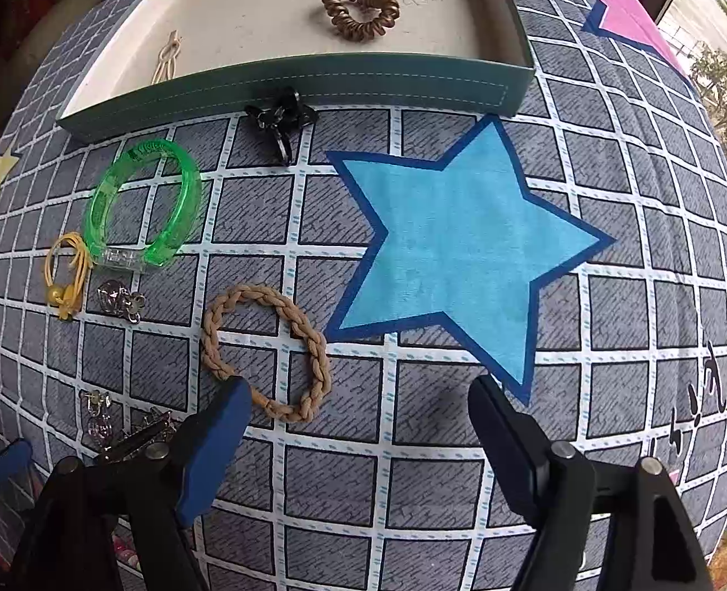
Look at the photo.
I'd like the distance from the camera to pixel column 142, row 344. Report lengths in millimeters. 140 mm
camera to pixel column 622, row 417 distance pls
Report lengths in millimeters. 116 mm
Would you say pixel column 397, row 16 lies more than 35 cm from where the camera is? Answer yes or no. no
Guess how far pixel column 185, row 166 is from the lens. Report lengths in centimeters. 14.0 cm
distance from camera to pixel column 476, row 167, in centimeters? 14.1 cm
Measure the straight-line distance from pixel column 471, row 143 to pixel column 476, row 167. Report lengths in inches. 0.5 in
